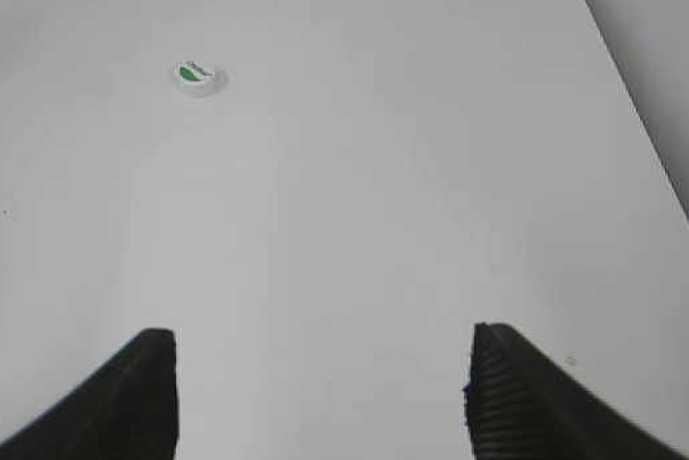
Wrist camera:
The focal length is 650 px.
need width of the white cap
[mm]
Answer:
30
what depth is the white cap at
[mm]
Answer:
494
